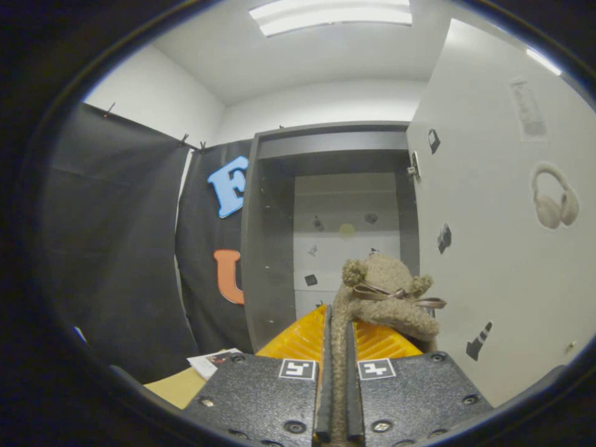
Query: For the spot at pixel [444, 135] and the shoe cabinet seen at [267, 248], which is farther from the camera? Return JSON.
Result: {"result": "shoe cabinet seen at [267, 248]"}
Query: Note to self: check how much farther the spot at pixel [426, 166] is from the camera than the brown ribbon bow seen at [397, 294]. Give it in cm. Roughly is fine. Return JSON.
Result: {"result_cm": 17}
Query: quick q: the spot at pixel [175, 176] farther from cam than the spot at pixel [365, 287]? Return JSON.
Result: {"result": true}
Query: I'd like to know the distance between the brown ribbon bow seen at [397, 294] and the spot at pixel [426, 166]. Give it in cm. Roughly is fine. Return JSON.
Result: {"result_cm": 29}
